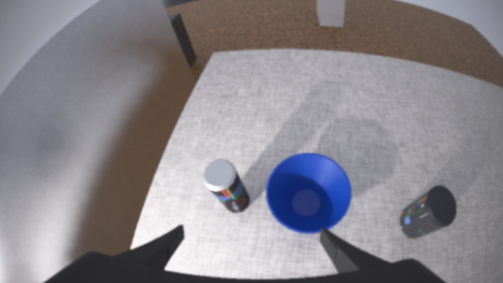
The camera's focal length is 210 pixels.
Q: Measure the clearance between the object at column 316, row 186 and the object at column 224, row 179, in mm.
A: 39 millimetres
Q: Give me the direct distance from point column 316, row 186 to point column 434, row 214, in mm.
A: 230 millimetres
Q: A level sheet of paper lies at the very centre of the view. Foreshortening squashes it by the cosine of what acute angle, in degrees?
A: 36°
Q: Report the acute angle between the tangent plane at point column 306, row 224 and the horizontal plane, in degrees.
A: 57°
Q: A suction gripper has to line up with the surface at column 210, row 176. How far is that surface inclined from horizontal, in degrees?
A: 1°
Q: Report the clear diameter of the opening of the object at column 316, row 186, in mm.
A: 140 millimetres
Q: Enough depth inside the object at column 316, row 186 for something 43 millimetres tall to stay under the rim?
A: Yes
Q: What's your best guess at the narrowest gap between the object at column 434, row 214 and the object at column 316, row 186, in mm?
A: 130 millimetres
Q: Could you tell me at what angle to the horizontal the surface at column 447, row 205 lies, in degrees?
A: 0°
